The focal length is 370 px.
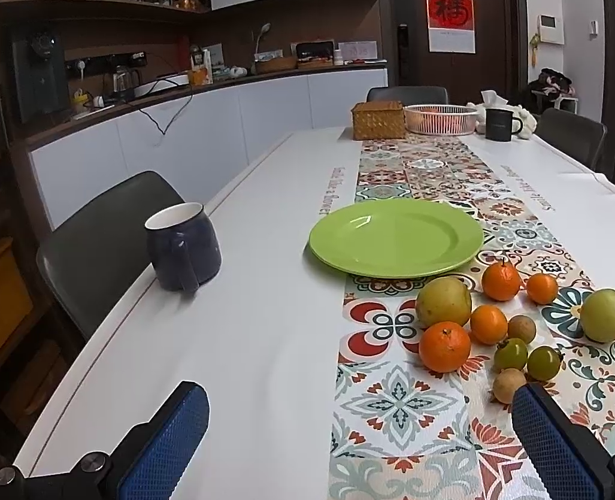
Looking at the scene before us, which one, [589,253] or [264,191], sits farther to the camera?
[264,191]

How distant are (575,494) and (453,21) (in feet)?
9.053

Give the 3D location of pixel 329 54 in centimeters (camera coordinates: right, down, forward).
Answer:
(9.8, -123.6, 209.7)

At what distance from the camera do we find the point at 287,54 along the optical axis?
220.2 centimetres

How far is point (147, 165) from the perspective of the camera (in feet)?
4.135

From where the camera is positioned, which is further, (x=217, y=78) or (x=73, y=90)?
(x=217, y=78)

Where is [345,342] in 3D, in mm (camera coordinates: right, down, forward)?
(33, 83, 321)

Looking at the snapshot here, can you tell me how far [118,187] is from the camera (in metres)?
0.601

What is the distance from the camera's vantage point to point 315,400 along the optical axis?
267 millimetres

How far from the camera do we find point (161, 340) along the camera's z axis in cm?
36.2

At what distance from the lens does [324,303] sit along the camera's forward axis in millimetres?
378

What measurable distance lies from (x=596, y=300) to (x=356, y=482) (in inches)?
9.97

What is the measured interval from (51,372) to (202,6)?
2170mm

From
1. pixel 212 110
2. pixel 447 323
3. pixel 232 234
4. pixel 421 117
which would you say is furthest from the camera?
pixel 212 110

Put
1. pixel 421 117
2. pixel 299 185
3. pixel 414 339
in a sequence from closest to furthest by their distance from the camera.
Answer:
pixel 414 339, pixel 299 185, pixel 421 117

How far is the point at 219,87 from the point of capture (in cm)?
181.9

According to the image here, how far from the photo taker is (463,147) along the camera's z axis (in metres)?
0.913

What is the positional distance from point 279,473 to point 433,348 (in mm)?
146

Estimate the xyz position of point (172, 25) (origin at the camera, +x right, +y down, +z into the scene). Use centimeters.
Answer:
(-93.4, -147.2, 198.0)

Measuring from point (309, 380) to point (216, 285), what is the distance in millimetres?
202

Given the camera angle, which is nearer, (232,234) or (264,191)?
(232,234)

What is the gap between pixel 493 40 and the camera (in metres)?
2.060

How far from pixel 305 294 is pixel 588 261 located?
360 millimetres
